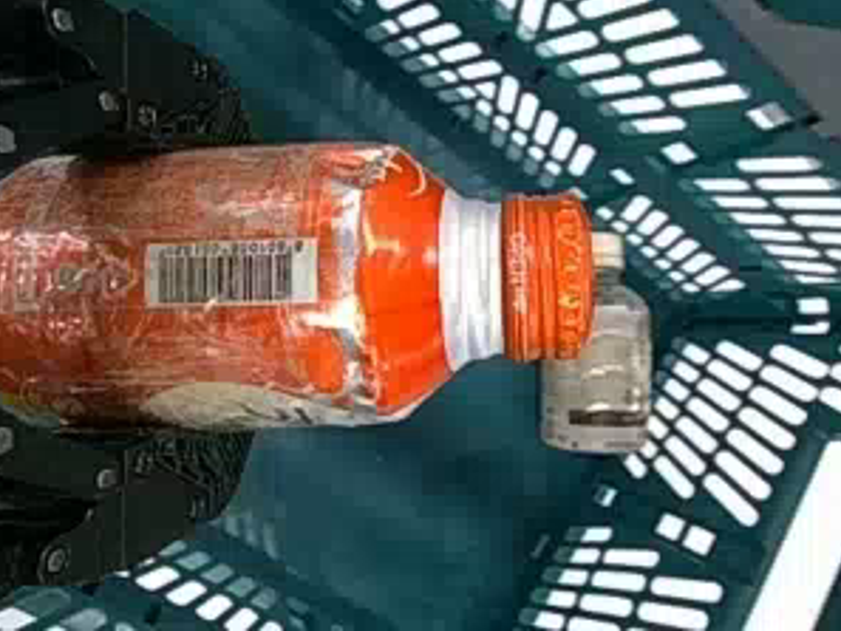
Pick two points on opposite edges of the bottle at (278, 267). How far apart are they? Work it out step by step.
Actual size ≈ 6.5 cm
Edge pixels: (274, 149), (285, 426)
Size in the image = sqrt((285 - 274)^2 + (426 - 149)^2) = 277 px
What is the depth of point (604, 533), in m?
0.360
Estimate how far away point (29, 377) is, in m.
0.139
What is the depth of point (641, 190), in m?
0.331
